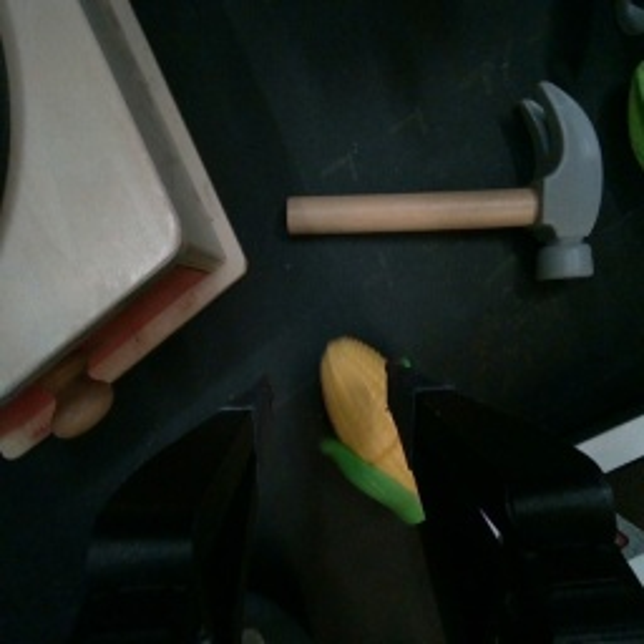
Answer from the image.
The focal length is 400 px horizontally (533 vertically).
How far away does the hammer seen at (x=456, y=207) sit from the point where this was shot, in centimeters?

19.7 centimeters

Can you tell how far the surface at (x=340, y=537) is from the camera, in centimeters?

22.0 centimeters

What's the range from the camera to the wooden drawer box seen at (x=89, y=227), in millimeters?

117 millimeters

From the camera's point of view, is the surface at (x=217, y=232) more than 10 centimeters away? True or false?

true

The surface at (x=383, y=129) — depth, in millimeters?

209 millimeters

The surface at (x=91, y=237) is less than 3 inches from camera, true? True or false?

false

